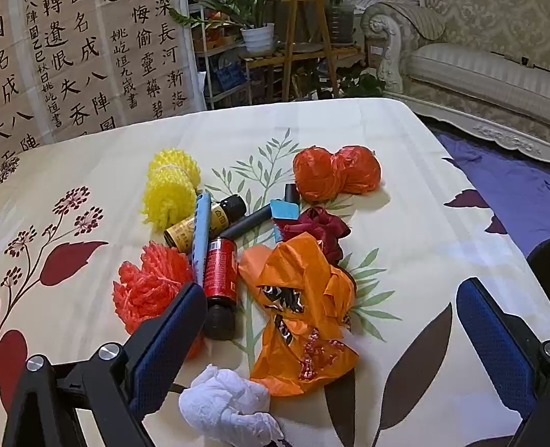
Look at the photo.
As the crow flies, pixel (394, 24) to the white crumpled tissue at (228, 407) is 176.7 cm.
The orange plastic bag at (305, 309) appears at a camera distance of 14.8 cm.
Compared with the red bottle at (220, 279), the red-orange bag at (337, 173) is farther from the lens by 5.6 cm.
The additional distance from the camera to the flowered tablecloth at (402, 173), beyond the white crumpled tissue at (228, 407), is 16.2 cm.
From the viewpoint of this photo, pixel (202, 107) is 123.9 cm away.
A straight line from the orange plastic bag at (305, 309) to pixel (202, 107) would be 125.6 cm long.
